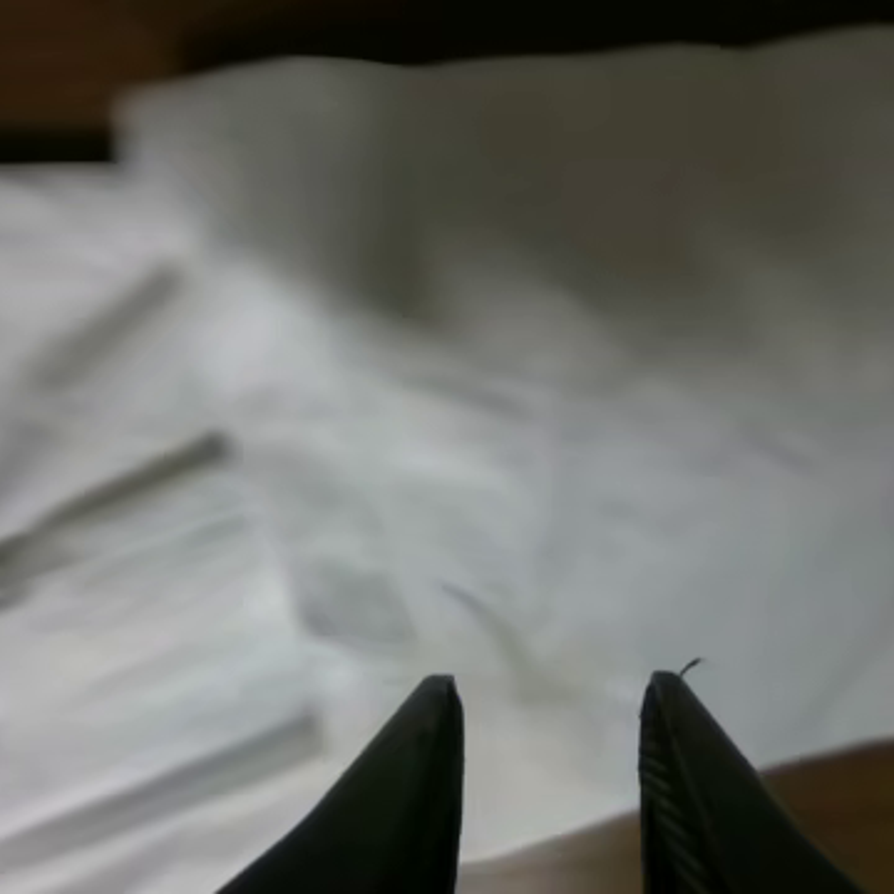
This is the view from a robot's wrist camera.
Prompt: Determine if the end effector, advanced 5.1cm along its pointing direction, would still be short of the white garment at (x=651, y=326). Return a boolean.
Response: true

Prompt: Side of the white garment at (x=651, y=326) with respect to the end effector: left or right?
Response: right

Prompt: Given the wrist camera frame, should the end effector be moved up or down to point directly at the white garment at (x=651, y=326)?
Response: up

